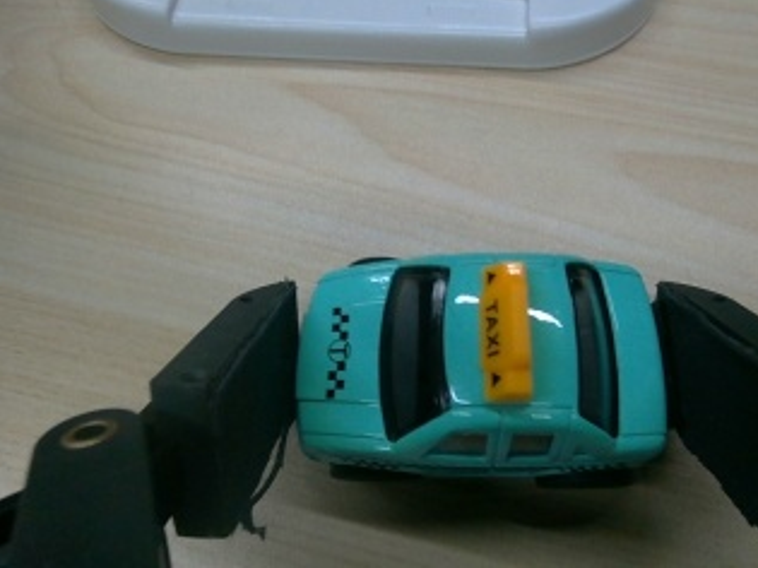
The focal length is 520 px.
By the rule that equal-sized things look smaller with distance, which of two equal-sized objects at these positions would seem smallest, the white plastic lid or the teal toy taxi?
the white plastic lid
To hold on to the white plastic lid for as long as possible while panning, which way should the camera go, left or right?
right
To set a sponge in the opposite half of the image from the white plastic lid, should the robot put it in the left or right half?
left
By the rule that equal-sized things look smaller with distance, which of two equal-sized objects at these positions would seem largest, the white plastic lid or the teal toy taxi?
the teal toy taxi
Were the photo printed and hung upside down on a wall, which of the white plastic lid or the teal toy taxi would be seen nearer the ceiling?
the teal toy taxi
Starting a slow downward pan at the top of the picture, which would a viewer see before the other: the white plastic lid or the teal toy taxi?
the white plastic lid
